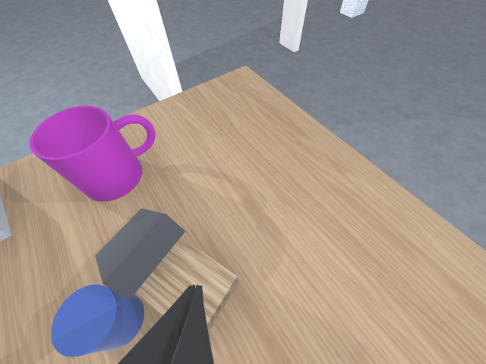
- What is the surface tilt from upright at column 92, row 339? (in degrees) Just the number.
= 90
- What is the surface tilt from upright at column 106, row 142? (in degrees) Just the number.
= 0
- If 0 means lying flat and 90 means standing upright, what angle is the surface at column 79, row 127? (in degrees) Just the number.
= 90
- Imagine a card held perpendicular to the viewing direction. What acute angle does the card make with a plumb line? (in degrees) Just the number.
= 58
